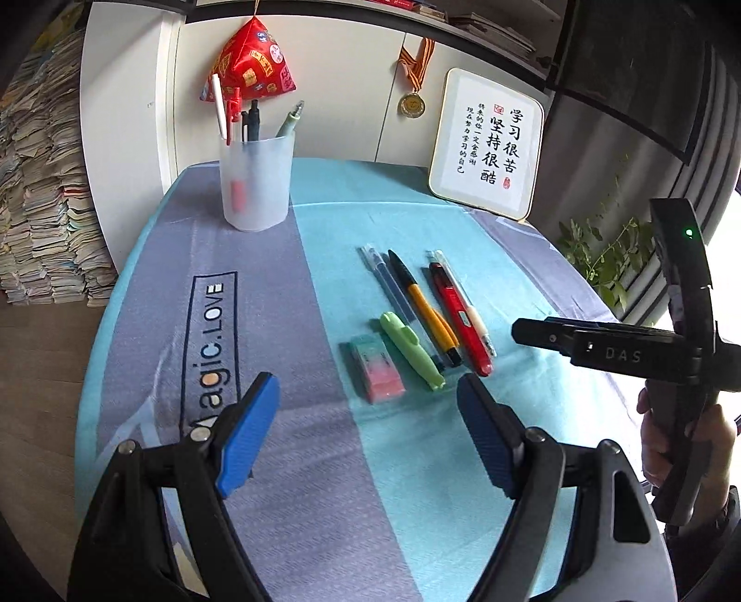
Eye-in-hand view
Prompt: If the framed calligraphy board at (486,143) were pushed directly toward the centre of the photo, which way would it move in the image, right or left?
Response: left

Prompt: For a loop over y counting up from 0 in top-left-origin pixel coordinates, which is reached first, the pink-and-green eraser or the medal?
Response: the medal

